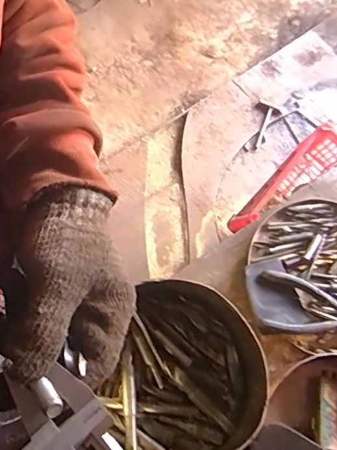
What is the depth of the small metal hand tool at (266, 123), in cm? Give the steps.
Edge pixels: (272, 102), (254, 150)
True size parallel to the image plane ≈ 17.7 cm
Size in the image = √((272 − 254)² + (150 − 102)²) = 51 px
Focal length ≈ 430 px
Depth = focal length × true size / size in the image = 430 × 17.7 / 51 = 149.2 cm
